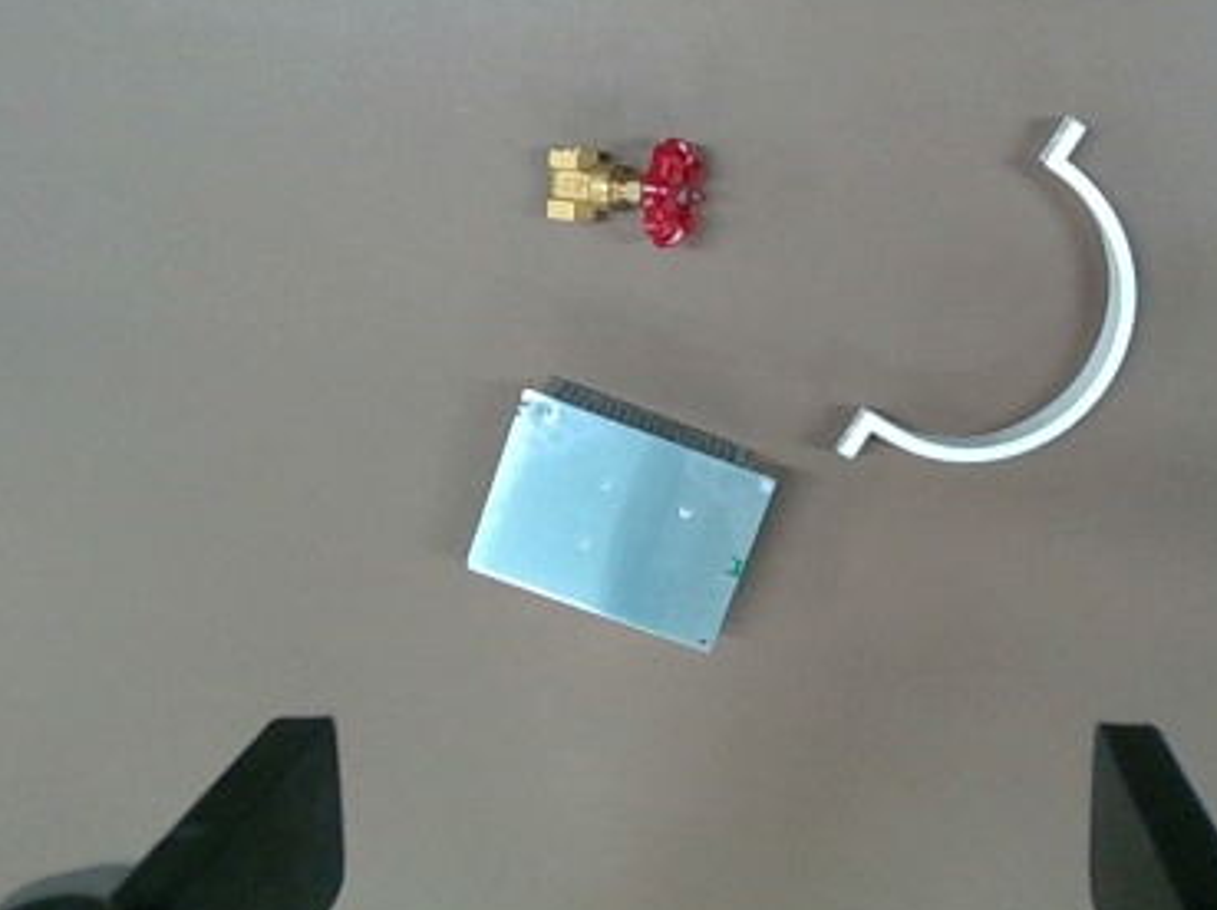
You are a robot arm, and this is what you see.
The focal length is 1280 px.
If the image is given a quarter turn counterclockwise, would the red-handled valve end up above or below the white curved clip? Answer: below
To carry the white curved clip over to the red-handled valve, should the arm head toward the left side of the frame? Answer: yes
